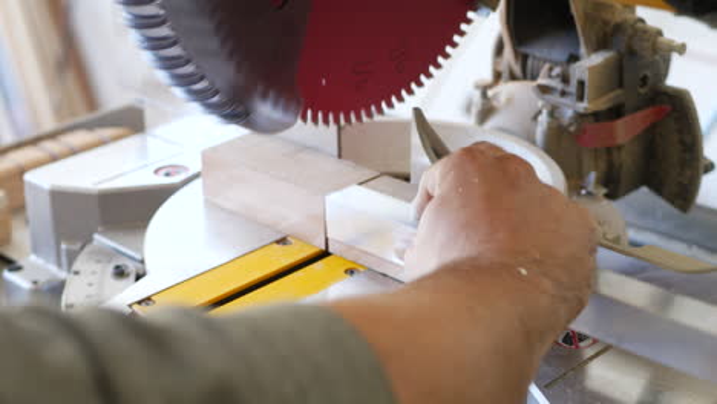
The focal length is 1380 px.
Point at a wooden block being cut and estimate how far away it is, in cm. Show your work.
Location: (278, 182)
Opposite edges: (202, 169), (376, 176)
Apparent span = sqrt((376 - 202)**2 + (176 - 169)**2) = 174 px
Physical span ~ 10.5 cm
Distance from the camera = focal length * physical span / apparent span = 1380 * 10.5 / 174 = 83.3 cm
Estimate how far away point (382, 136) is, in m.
0.882
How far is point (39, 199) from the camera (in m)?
0.988
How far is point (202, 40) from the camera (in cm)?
65.9
